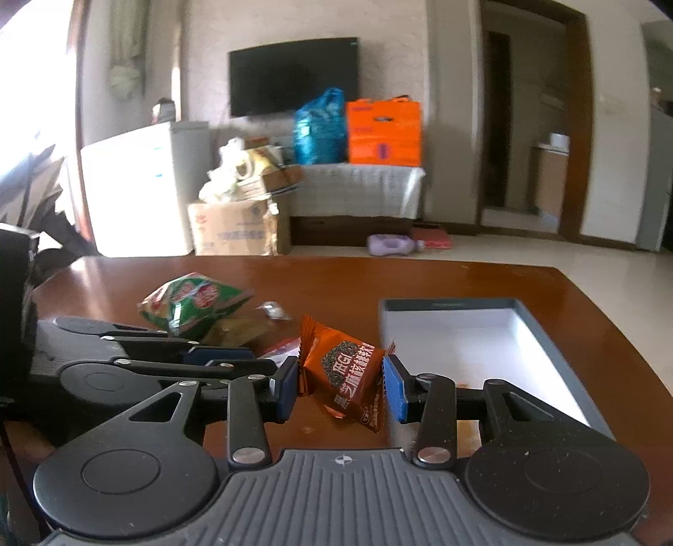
[request] distance camera the spot at x=147, y=73
I need it in m. Roughly is fine.
[reply] 1.8 meters.
[request] Find the depth of the spot at x=396, y=190. I need it in m. Roughly is fine.
[reply] 1.7 meters.
[request] need distance the spot at x=409, y=319 to the spot at x=244, y=370
I need it in m. Roughly is fine.
[reply] 0.2 meters.
